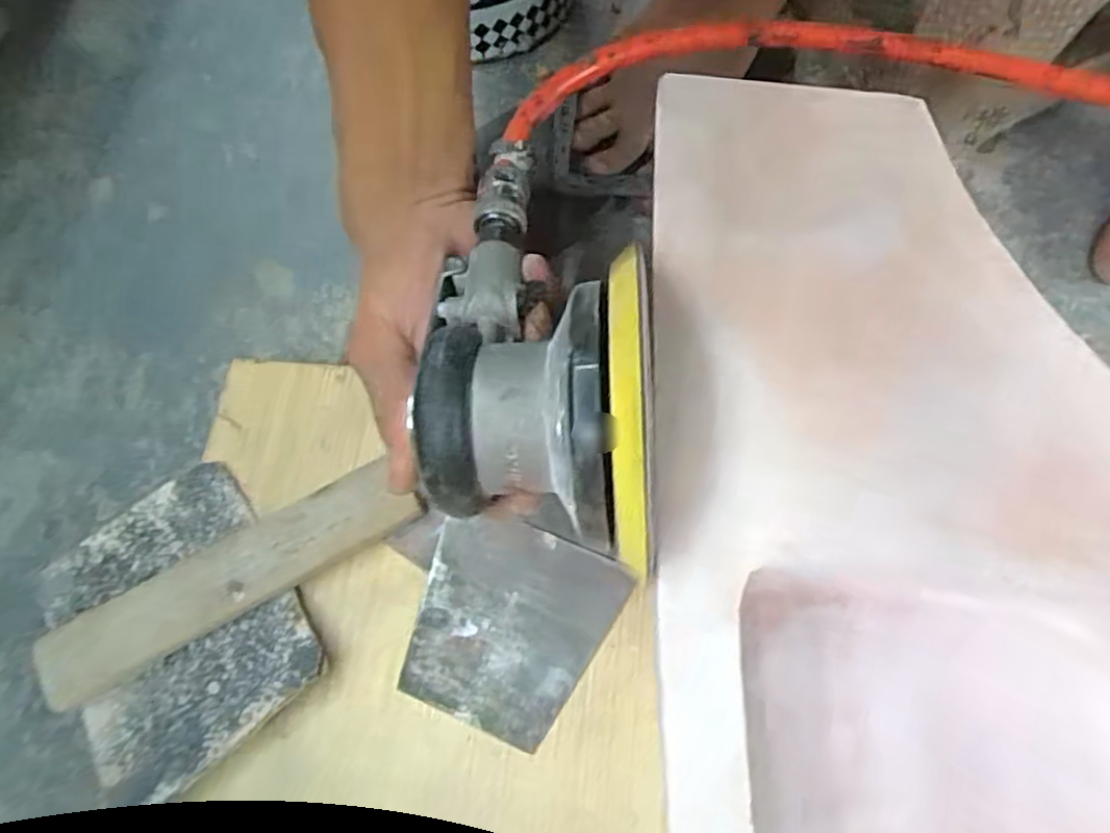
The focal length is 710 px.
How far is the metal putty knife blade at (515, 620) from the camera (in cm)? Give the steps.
Endpoints: (548, 532), (456, 718)
Real size ~ 10.5 cm
Size in pixels = sqrt((548 - 456)**2 + (718 - 532)**2) = 208 px
Distance from the camera = focal length * real size / size in pixels = 710 * 10.5 / 208 = 35.8 cm
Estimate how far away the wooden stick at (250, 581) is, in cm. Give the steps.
Endpoints: (45, 696), (413, 494)
Real size ~ 21.9 cm
Size in pixels = sqrt((413 - 45)**2 + (696 - 494)**2) = 420 px
Distance from the camera = focal length * real size / size in pixels = 710 * 21.9 / 420 = 37.0 cm
